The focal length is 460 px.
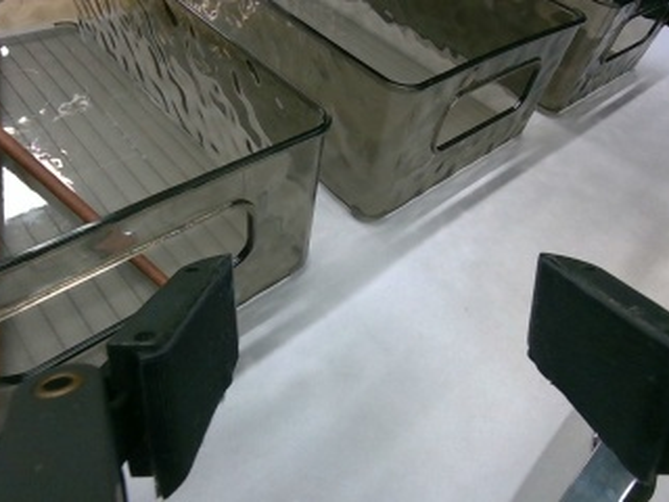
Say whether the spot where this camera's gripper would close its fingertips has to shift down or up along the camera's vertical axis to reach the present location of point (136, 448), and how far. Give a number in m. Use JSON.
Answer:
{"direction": "down", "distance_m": 0.022}

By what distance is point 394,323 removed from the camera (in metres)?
0.194

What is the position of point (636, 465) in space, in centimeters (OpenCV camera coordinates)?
(4.9, 3.5, 7.1)

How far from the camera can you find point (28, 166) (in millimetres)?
211

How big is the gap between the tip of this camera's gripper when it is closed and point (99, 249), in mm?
73

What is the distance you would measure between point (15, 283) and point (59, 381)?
0.055 metres

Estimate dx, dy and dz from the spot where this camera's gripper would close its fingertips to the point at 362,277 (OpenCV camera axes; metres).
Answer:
(0.000, 0.004, 0.094)

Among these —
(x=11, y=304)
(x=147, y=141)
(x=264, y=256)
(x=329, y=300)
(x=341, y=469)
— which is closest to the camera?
(x=11, y=304)

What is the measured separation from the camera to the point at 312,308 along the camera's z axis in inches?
7.62

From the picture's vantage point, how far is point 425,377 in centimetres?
17.9

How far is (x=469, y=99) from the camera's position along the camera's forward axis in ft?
1.018

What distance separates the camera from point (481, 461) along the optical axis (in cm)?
16.1

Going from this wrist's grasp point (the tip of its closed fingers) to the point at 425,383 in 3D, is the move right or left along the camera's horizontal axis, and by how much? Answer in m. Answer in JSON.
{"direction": "right", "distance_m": 0.023}

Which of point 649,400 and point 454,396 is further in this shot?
point 454,396

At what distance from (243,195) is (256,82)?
5.9 cm

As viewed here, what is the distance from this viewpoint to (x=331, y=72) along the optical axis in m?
0.191

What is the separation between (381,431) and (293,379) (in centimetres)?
3.8

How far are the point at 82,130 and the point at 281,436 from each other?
0.193 m

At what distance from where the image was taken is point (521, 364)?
0.188 m

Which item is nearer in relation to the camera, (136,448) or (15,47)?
(136,448)

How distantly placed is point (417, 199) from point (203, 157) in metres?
0.115

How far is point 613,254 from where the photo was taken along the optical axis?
0.237 metres

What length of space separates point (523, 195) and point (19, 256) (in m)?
0.239

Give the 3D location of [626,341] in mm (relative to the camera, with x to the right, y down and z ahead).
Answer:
(47, 15, 71)

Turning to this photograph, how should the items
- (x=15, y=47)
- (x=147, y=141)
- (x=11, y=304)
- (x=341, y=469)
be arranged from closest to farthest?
(x=11, y=304), (x=341, y=469), (x=147, y=141), (x=15, y=47)

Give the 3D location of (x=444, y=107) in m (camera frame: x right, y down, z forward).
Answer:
(0.048, -0.062, 0.195)

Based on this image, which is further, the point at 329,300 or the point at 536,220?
the point at 536,220
